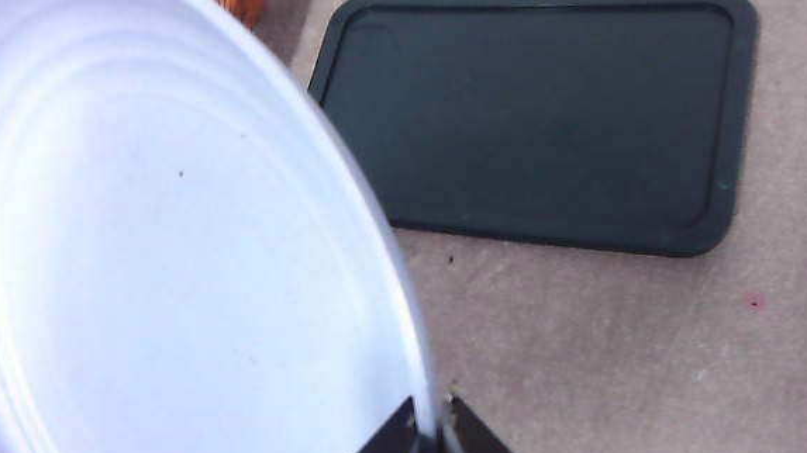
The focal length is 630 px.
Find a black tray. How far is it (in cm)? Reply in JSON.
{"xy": [569, 120], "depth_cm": 36.9}
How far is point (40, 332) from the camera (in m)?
0.20
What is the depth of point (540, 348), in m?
0.34
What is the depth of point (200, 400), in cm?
18.0
